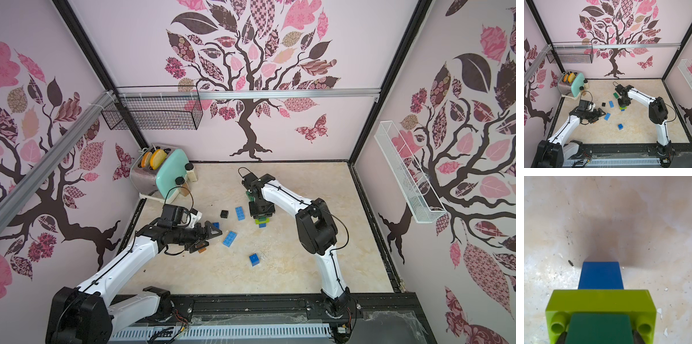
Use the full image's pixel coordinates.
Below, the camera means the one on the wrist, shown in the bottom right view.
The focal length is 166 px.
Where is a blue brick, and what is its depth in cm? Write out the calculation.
Location: (601, 275)
Edge pixels: (580, 275), (621, 275)
Span in pixels = 621 − 580 = 41 px
True span ≈ 3.2 cm
Depth = focal length × true span ÷ span in pixels = 166 × 3.2 ÷ 41 = 13.0 cm
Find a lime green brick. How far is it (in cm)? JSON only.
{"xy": [600, 302], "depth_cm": 8.9}
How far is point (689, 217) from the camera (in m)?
0.13
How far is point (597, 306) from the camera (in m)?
0.09
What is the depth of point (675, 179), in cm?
12.5
